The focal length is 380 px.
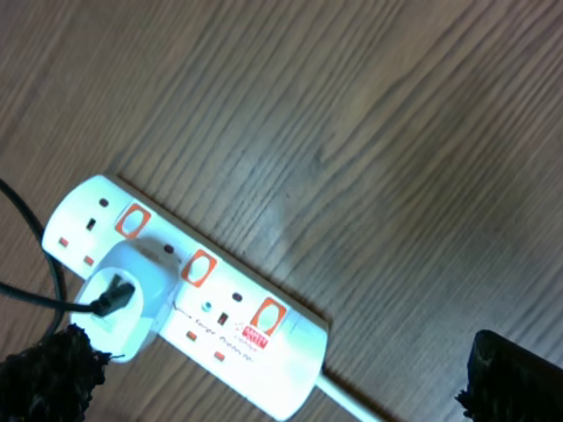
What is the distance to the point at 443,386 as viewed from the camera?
247 millimetres

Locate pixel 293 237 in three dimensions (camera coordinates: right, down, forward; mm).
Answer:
(8, 18, 257)

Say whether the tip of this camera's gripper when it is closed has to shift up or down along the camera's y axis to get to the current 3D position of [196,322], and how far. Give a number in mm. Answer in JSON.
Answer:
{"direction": "down", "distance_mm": 37}

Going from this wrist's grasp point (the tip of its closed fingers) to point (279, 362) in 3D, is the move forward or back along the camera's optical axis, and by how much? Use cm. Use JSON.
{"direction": "forward", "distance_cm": 14.2}

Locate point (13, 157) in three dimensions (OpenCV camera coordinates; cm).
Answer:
(-20.3, -4.0, 28.8)

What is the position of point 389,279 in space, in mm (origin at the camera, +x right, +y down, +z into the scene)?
(71, 45, 249)

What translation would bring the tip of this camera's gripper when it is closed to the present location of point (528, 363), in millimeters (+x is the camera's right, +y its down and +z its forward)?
(47, -4, -21)

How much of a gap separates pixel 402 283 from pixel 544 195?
0.10m

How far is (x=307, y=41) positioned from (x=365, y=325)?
191 mm

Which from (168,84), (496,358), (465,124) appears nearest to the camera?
(496,358)

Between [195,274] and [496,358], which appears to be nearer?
[496,358]

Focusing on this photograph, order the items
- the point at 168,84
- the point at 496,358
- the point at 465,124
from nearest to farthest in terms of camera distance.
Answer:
1. the point at 496,358
2. the point at 465,124
3. the point at 168,84

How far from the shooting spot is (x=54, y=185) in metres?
0.28

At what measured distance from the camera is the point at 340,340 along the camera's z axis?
25.6 centimetres

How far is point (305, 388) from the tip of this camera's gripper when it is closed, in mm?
160

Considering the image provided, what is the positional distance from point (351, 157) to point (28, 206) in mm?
242

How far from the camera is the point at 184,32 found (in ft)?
0.85

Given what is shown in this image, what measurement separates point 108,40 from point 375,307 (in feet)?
0.86

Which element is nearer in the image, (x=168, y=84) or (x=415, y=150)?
(x=415, y=150)

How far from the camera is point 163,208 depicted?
0.888 ft

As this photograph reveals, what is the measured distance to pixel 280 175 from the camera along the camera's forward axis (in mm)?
256

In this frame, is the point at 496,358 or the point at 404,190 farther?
the point at 404,190

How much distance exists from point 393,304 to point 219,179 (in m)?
0.14

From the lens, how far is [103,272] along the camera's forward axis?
216 millimetres

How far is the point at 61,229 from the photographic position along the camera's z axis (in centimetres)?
25.6

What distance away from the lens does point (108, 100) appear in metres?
0.27

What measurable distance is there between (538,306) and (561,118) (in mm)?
116
